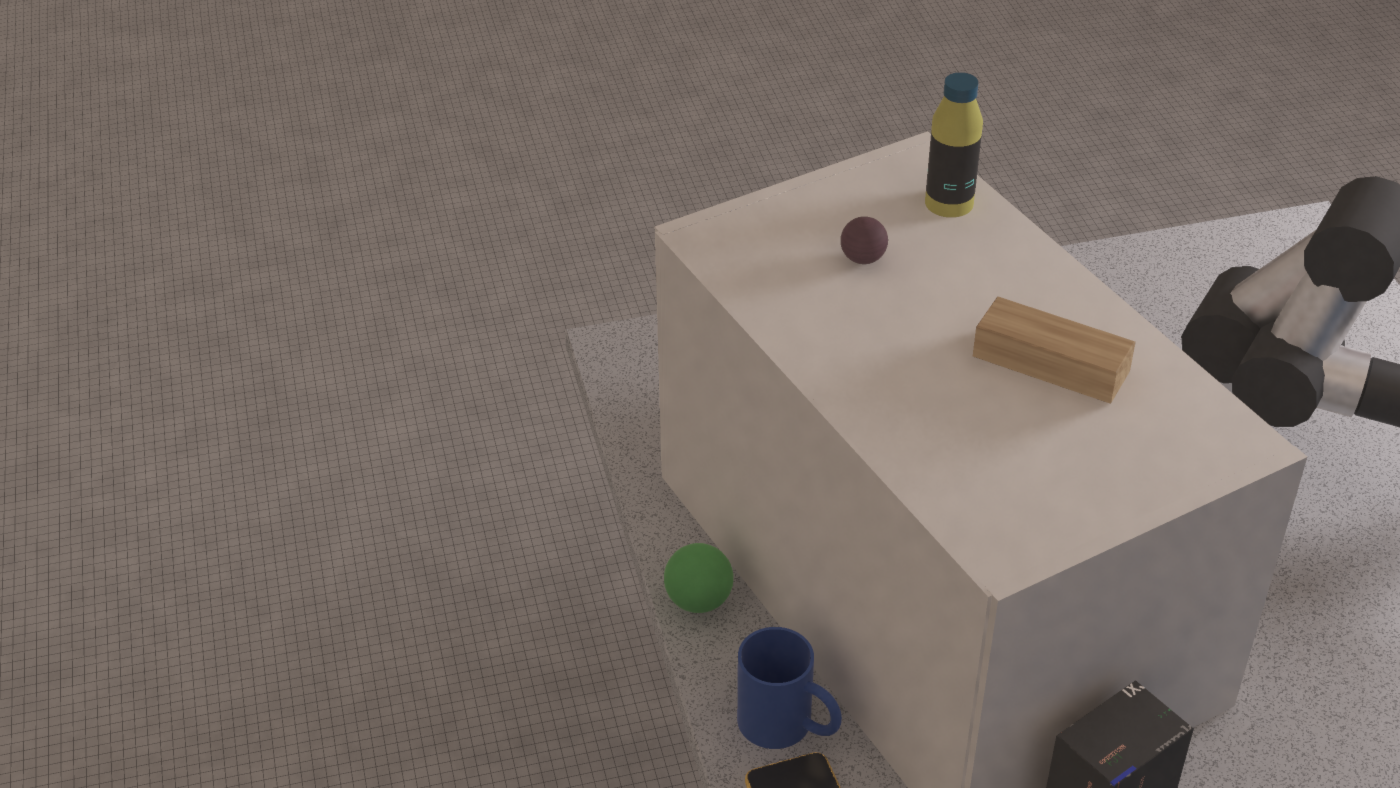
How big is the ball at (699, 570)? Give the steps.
True size ~ 6.5 cm
Edges: (699, 543), (699, 612)
Apparent size = 612 - 543 = 69 px
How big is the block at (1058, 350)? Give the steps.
True size ~ 12.9 cm
Edges: (978, 324), (1127, 374)
Apparent size = sqrt((1127 - 978)**2 + (374 - 324)**2) = 157 px
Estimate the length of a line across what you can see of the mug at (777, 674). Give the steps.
True size ~ 10.5 cm
Edges: (765, 628), (796, 742)
Apparent size = sqrt((796 - 765)**2 + (742 - 628)**2) = 118 px
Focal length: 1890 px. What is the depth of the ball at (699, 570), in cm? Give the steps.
Distance from the camera = focal length * true size / apparent size = 1890 * 6.5 / 69 = 178.0 cm
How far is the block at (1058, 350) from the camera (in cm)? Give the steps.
Distance from the camera = focal length * true size / apparent size = 1890 * 12.9 / 157 = 155.3 cm
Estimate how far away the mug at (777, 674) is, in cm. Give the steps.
Distance from the camera = focal length * true size / apparent size = 1890 * 10.5 / 118 = 168.2 cm
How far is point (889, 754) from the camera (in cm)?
167.4
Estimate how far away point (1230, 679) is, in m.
1.688
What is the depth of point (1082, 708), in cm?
157.5
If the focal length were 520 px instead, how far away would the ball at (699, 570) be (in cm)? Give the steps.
Distance from the camera = focal length * true size / apparent size = 520 * 6.5 / 69 = 49.0 cm
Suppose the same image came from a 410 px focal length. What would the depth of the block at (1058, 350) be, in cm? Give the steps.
Distance from the camera = focal length * true size / apparent size = 410 * 12.9 / 157 = 33.7 cm
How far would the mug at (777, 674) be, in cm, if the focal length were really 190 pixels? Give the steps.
Distance from the camera = focal length * true size / apparent size = 190 * 10.5 / 118 = 16.9 cm
